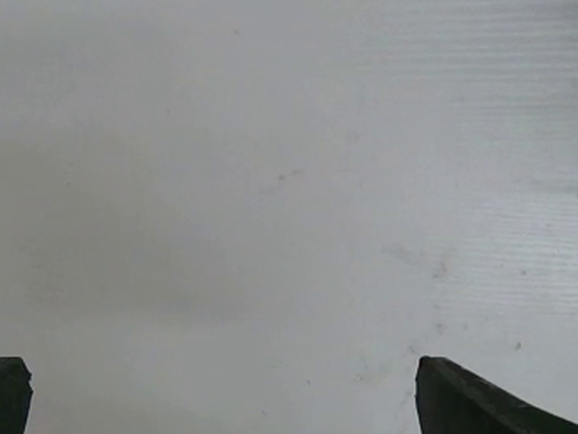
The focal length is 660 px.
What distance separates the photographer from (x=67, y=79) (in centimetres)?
32.3

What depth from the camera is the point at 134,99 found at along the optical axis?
32.5 cm

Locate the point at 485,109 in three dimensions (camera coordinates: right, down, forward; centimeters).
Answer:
(9.0, -4.9, 31.9)

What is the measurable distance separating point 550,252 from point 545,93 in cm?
8.1

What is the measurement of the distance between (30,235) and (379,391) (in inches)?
8.59

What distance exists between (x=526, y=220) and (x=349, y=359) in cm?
12.1

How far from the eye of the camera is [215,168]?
0.336 meters

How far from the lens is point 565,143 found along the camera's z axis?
0.323 meters

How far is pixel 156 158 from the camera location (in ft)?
1.101

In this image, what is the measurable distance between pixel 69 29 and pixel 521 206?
23.5 centimetres

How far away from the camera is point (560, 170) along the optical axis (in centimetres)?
32.7

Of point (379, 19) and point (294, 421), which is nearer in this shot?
point (379, 19)

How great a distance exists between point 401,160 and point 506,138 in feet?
0.162

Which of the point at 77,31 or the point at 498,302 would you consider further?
the point at 498,302

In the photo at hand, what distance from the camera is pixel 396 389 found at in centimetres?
37.9

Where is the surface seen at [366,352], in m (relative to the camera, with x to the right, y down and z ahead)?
(0.044, 0.078, 0.371)

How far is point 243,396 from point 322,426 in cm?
5.2

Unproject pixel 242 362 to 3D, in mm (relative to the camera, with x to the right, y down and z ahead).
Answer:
(-28, 86, 378)

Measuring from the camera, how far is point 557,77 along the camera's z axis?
31.2 centimetres

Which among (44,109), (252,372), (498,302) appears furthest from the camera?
(252,372)

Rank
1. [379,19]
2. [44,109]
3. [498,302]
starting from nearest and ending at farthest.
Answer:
1. [379,19]
2. [44,109]
3. [498,302]

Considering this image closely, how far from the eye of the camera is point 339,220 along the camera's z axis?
0.343 m
